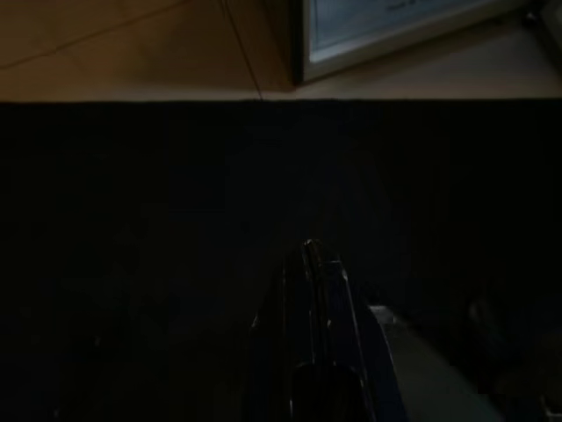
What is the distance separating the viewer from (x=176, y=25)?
34.21 inches

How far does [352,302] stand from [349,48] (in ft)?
2.803

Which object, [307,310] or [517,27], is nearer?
[307,310]

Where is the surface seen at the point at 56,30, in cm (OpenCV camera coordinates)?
(-56.4, -44.1, 86.1)

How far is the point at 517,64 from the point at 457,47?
0.153 metres

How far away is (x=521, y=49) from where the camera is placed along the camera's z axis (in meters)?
0.912

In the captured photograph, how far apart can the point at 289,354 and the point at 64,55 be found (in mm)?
1037

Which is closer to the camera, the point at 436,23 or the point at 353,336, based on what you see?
the point at 353,336

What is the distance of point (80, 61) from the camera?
85.4 centimetres

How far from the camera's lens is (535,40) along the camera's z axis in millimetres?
918

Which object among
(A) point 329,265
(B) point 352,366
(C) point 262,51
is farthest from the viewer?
(C) point 262,51

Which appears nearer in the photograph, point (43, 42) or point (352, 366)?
point (352, 366)

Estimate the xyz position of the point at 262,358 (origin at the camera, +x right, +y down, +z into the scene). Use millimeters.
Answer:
(-5, 31, 73)

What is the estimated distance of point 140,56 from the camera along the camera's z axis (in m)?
0.854

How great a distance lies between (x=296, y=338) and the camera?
2.85 inches

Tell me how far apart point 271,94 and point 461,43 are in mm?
524

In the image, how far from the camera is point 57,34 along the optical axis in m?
0.860

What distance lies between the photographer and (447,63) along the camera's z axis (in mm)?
892

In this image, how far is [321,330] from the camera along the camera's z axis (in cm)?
7.3

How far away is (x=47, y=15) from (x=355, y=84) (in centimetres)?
78.7

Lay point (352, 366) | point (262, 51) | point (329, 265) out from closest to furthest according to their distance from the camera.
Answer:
point (352, 366) < point (329, 265) < point (262, 51)

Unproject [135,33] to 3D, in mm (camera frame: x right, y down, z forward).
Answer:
(-371, -433, 864)
